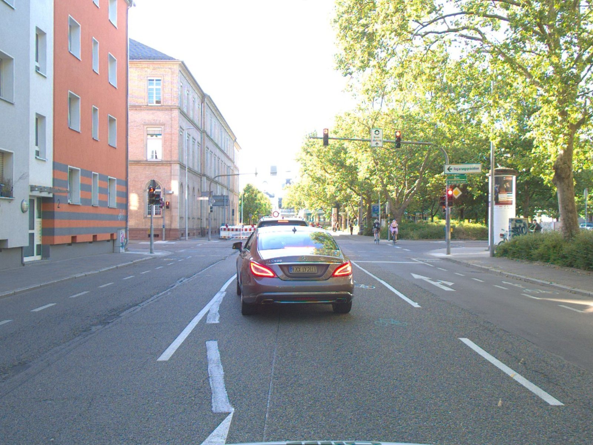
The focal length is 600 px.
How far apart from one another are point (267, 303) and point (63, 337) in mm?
2947

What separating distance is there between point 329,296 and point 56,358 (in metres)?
3.93

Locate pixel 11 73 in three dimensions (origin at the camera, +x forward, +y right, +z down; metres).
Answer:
(18.26, -8.67, -4.33)

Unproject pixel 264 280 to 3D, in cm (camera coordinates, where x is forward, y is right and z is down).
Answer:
(913, -49, 83)

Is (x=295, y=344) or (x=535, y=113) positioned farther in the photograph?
(x=535, y=113)

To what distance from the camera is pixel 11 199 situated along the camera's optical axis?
59.1 ft

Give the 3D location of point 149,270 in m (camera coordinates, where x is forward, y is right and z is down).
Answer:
(20.16, -4.93, 1.52)

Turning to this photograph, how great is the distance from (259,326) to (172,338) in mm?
1365

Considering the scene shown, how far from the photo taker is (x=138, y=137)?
4772 cm

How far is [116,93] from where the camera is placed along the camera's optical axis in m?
29.0

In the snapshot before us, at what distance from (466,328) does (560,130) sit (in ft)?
39.2

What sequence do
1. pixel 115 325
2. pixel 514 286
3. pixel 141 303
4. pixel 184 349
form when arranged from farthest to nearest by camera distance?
pixel 514 286 → pixel 141 303 → pixel 115 325 → pixel 184 349

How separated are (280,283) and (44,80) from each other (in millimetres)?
15235

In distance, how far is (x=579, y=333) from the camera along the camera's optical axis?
341 inches

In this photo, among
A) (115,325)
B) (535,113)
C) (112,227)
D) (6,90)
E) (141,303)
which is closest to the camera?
(115,325)

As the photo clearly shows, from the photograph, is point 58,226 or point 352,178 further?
point 352,178

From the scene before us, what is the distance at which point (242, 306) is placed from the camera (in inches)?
431

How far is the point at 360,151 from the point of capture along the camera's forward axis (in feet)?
200

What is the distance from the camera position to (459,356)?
6956mm

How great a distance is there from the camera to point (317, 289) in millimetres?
9106

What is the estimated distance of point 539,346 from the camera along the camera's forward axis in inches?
300

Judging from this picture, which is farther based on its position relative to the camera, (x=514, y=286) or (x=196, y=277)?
(x=196, y=277)

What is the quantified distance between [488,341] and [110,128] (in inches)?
973
